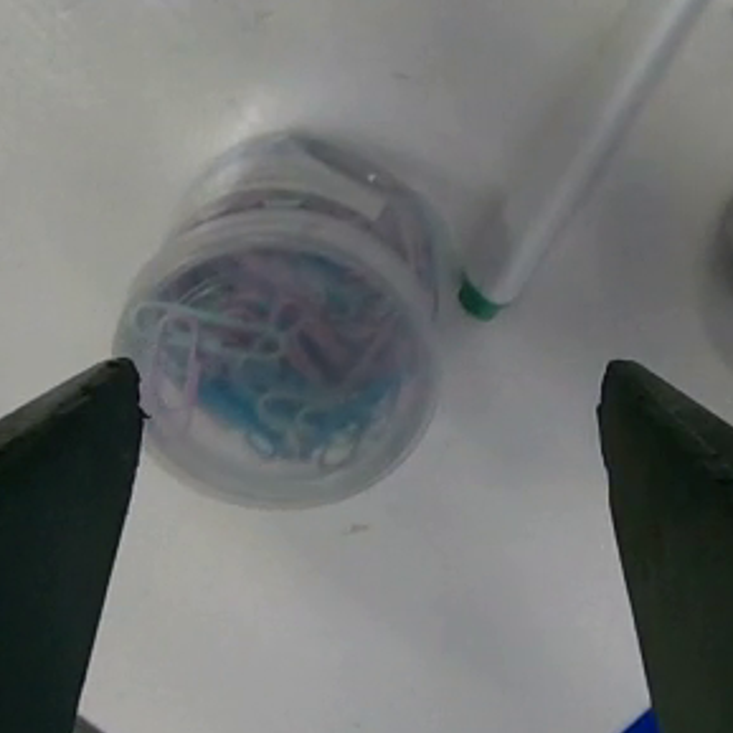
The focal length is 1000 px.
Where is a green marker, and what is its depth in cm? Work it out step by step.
Pixel: (653, 26)
Opposite edges: (613, 35), (666, 69)
Size in the image = sqrt((666 - 613)**2 + (69 - 35)**2) = 63 px
True size ~ 1.4 cm
Depth = focal length * true size / size in the image = 1000 * 1.4 / 63 = 22.2 cm
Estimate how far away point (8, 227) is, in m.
0.227
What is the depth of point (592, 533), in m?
0.262
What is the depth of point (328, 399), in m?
0.194
